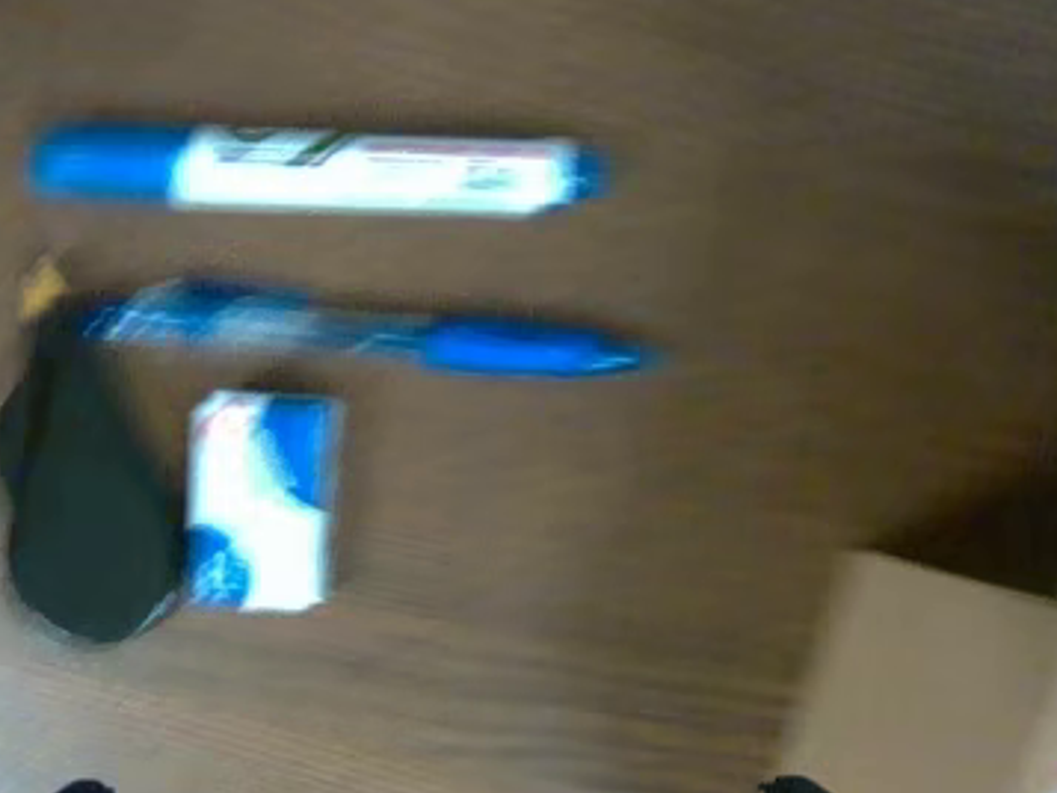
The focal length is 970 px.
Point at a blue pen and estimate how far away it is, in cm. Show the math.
Pixel: (190, 312)
Opposite edges: (101, 306), (646, 354)
Apparent size = √((646 - 101)² + (354 - 306)²) = 547 px
Physical size ≈ 14.3 cm
Distance from the camera = focal length × physical size / apparent size = 970 × 14.3 / 547 = 25.4 cm
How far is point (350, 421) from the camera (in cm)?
25.5
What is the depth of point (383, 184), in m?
0.239
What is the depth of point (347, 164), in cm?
23.8
